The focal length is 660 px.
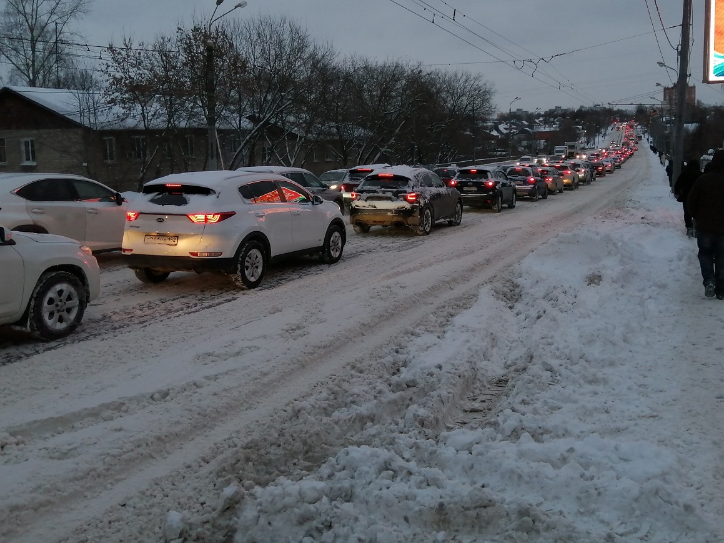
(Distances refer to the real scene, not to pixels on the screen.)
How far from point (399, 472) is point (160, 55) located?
3109cm

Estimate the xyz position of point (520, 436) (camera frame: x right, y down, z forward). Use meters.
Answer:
(1.12, 1.17, 4.69)

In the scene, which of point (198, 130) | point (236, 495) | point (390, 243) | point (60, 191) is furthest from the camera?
point (198, 130)

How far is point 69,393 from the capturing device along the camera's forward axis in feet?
18.1

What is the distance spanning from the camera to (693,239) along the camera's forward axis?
14070 millimetres

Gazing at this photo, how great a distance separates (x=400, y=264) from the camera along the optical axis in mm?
11982

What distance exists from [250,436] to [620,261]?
763 cm

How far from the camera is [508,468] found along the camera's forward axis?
410cm

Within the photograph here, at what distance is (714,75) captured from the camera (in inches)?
760

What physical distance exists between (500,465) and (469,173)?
2074cm

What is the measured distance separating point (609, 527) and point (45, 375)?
4.88 m

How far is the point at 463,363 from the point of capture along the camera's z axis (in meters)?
6.34

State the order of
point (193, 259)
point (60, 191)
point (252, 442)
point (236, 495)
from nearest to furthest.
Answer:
point (236, 495) < point (252, 442) < point (193, 259) < point (60, 191)

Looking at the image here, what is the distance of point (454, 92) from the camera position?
67093 millimetres

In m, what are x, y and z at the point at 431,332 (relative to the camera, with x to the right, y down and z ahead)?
(0.78, 0.68, 7.42)

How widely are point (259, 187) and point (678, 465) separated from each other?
7.66 m

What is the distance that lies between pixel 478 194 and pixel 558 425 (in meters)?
19.3

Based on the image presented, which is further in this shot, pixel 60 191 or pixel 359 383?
pixel 60 191

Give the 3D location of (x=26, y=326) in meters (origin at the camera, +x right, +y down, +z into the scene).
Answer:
(-3.46, 0.57, 6.85)

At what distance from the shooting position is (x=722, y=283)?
8586 mm

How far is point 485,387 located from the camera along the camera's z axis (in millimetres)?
6016

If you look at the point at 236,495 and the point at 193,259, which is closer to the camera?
the point at 236,495

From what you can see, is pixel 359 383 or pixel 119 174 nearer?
pixel 359 383
